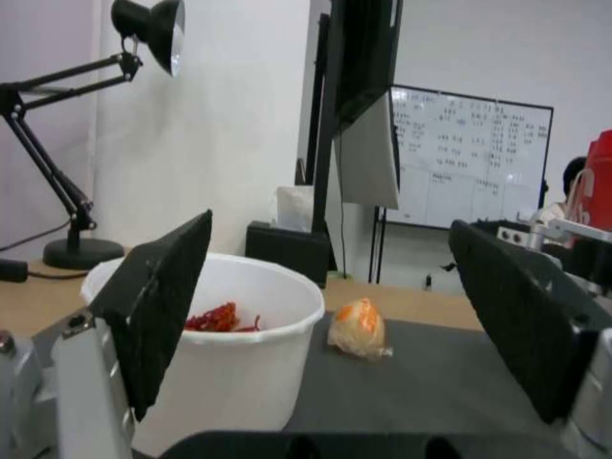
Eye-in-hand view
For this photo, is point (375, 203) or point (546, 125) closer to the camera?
Point (375, 203)
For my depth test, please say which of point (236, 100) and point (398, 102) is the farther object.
Point (398, 102)
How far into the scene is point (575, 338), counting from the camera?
Around 0.07 metres
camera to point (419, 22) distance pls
Around 2.88 metres
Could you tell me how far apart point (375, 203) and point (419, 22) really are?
Around 1.70 metres
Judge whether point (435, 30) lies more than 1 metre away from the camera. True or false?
True
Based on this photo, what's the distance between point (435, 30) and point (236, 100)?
Around 2.73 metres
